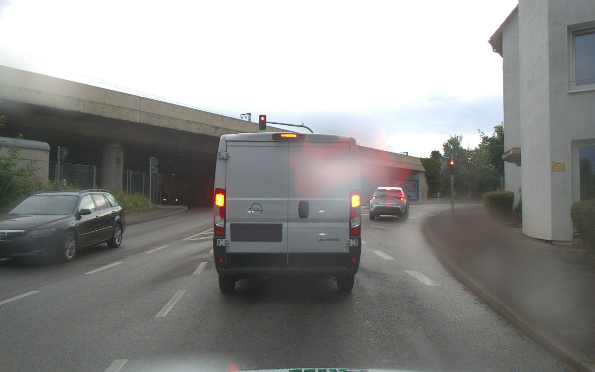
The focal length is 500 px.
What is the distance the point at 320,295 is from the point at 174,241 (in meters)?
8.68

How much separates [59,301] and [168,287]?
61.3 inches

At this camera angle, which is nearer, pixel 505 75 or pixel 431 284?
pixel 431 284

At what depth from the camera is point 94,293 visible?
24.0 feet

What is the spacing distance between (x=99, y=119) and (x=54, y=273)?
1052 inches

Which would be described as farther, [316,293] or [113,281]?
[113,281]

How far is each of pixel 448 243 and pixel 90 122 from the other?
2880 centimetres

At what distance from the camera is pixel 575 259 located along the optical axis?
31.9 feet

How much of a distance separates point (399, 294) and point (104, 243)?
8.24m

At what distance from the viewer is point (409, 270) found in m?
9.49

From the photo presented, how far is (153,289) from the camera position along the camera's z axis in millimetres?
7629

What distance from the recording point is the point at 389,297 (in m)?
6.99

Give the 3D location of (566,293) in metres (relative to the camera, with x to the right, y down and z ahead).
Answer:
(3.59, 1.43, 6.81)

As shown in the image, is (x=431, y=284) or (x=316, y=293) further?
(x=431, y=284)

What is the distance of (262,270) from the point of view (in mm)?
6604

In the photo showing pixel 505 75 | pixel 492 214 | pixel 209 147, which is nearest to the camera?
pixel 492 214

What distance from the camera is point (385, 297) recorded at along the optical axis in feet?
22.7

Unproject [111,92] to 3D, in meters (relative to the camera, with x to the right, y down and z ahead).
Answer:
(-12.59, -5.69, 33.00)

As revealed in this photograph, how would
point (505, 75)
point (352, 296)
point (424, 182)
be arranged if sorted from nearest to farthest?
point (352, 296), point (505, 75), point (424, 182)

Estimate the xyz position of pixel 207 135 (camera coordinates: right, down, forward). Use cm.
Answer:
(-753, -360, 3985)

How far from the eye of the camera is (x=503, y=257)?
10136mm

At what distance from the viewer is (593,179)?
50.9 feet

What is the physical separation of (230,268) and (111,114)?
2932 cm
